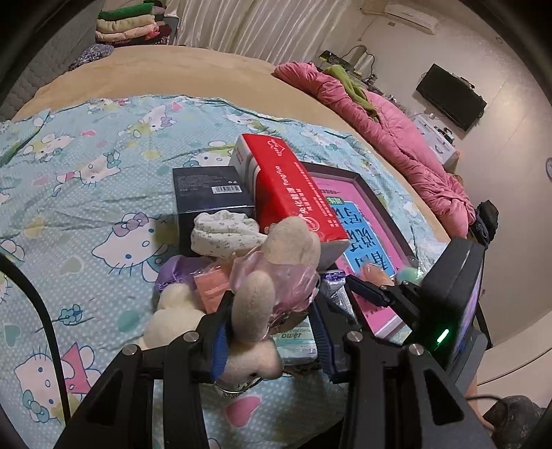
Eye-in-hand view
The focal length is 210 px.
Q: Is the distance from the camera to the white plush near (173, 318) greater than the distance to the beige plush rabbit near (262, 304)?
A: yes
Q: Is the distance from the camera to the orange packet near (212, 290) greater than the distance to the dark box near (210, 193)?
A: no
Q: Is the distance from the camera to the pink quilt near (397, 138) greater than the distance to the red tissue pack near (290, 190)?
A: yes
Q: Is the distance from the camera to pixel (307, 89) greater than the distance to pixel (182, 272)?
A: yes
Q: Is the distance from the camera to pixel (415, 311) greater than the distance to pixel (132, 113)?
A: no
Q: Is the distance from the camera to pixel (176, 324) greater than the distance to pixel (272, 115)?
A: no
Q: What distance separates pixel (274, 82) from the camera? Roughly is fine.
A: about 82 centimetres
Q: how far away is the red tissue pack near (290, 190) from the pink quilt near (397, 138)
Roughly is fine.
A: about 93 centimetres
